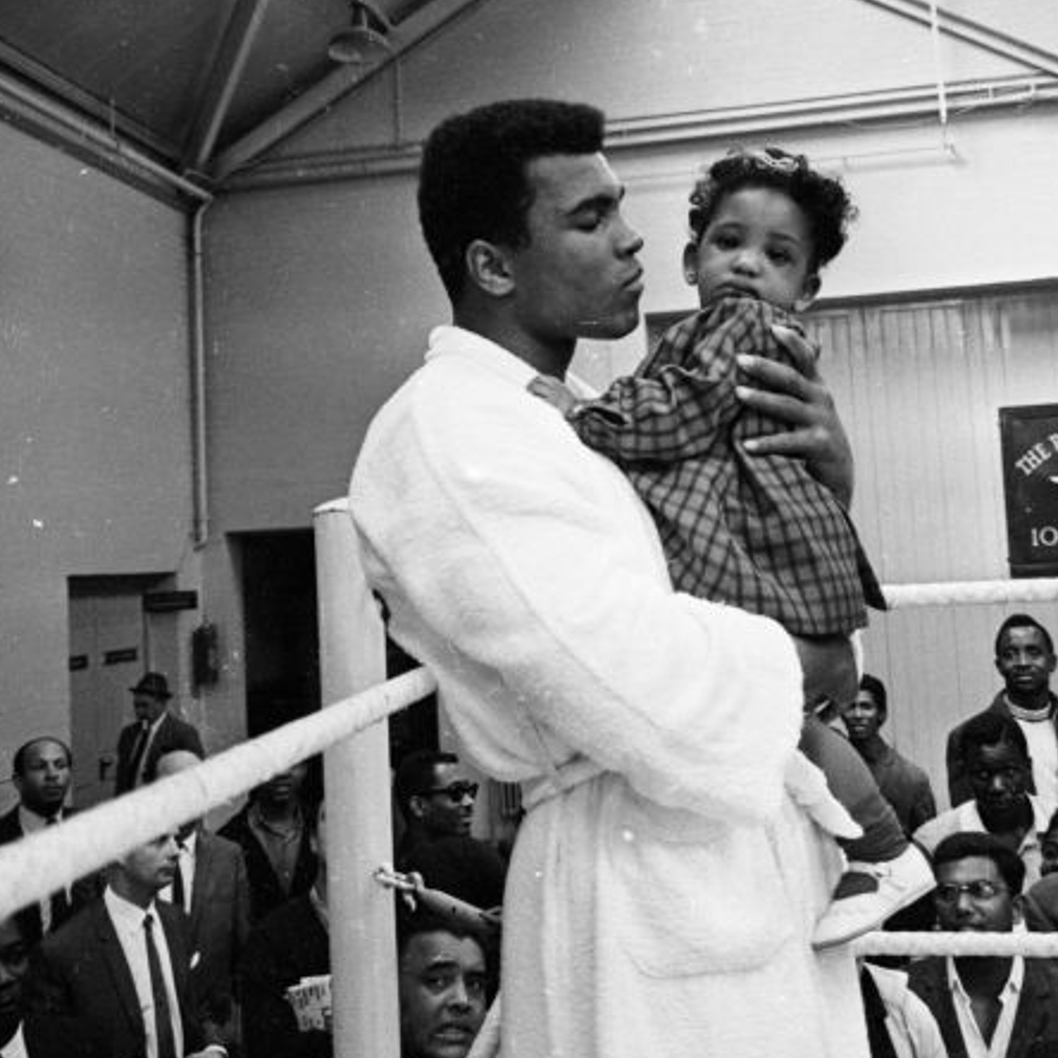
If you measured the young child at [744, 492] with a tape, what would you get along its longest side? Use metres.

0.75 m

